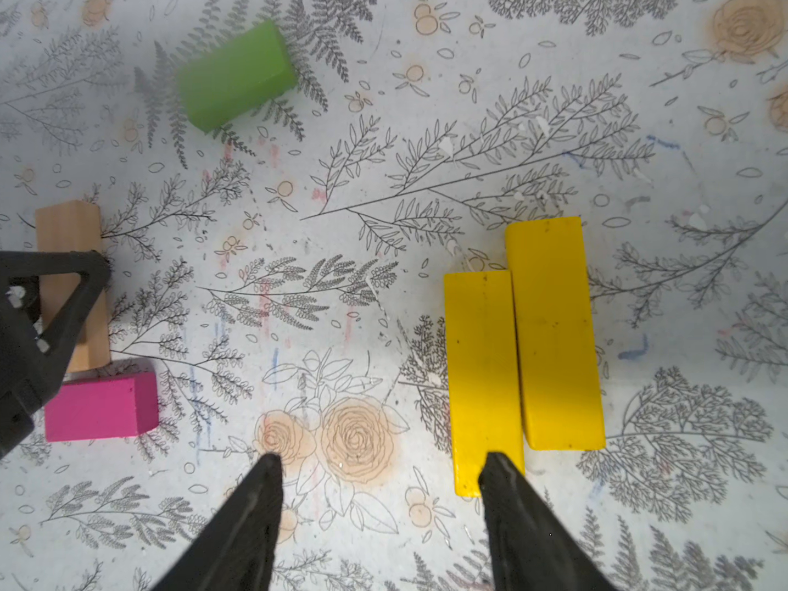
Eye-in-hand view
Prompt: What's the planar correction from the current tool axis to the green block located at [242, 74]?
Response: Left: 7.5 centimetres; up: 8.4 centimetres

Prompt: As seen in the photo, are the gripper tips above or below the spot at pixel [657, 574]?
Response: Above

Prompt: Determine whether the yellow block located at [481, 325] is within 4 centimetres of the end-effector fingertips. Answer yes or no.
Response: No

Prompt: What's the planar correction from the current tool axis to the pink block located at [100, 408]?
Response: Left: 15.2 centimetres; down: 6.5 centimetres

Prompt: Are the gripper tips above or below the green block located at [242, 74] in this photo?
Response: Below

